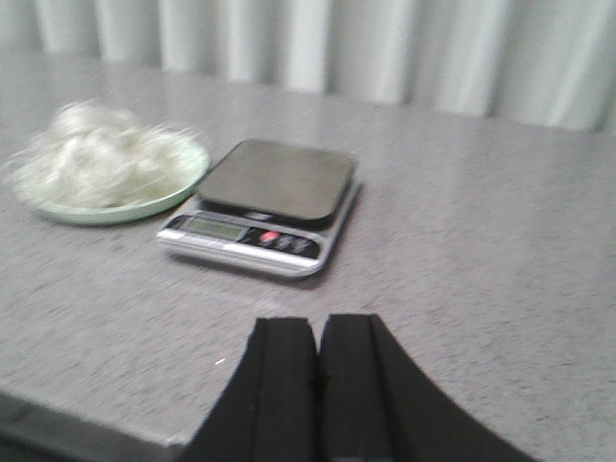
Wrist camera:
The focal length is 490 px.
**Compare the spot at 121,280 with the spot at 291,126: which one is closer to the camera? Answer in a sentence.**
Of the two, the spot at 121,280 and the spot at 291,126, the one nearest the camera is the spot at 121,280.

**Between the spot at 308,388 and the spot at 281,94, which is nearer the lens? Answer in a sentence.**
Of the spot at 281,94 and the spot at 308,388, the one in front from the camera's view is the spot at 308,388.

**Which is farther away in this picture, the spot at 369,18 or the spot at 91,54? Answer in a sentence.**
Of the spot at 369,18 and the spot at 91,54, the one sitting further away is the spot at 91,54.

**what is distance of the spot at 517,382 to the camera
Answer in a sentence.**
The camera depth at the spot at 517,382 is 33.5 cm.

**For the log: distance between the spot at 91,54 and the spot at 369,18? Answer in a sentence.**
A straight line from the spot at 91,54 to the spot at 369,18 would be 55.3 cm long.

